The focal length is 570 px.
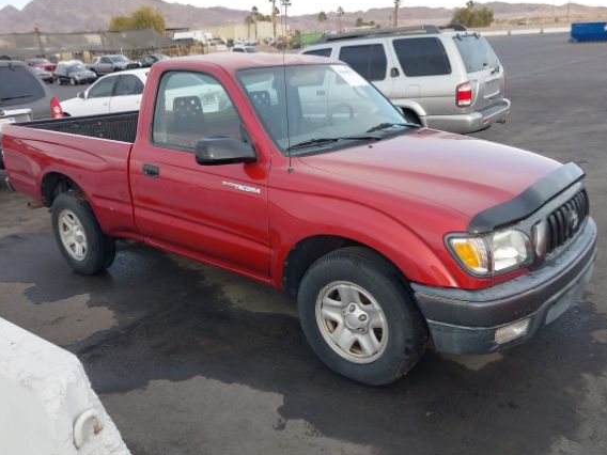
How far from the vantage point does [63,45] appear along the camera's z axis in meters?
49.1

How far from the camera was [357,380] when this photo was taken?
330cm

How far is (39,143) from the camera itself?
5159 mm

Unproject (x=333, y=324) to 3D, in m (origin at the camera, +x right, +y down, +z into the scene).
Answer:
(0.18, 0.57, 3.37)

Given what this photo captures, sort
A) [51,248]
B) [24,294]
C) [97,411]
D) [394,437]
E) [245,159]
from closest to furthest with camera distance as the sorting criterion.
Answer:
[97,411] < [394,437] < [245,159] < [24,294] < [51,248]

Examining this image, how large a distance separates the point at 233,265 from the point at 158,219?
0.75m

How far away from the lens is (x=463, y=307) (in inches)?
109

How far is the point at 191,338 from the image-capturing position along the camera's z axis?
13.1 feet

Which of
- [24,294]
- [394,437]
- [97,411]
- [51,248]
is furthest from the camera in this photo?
[51,248]

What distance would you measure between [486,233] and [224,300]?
238 centimetres

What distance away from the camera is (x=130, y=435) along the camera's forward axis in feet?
9.94

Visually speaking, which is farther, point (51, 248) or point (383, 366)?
point (51, 248)

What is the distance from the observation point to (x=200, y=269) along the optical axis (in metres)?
5.20

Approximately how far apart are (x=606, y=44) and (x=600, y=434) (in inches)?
1891

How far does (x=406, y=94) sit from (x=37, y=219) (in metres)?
5.71

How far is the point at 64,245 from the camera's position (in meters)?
5.28

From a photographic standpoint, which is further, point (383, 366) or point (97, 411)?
point (383, 366)

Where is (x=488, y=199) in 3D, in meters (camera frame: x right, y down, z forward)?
(0.95, -0.14, 2.92)

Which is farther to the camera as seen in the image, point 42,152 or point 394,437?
point 42,152

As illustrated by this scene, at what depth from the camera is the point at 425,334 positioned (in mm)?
3077

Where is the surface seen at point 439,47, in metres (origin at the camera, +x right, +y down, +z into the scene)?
(2.13, -2.81, 8.92)

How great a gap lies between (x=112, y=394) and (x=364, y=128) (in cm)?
239

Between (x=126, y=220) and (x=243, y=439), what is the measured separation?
7.32ft
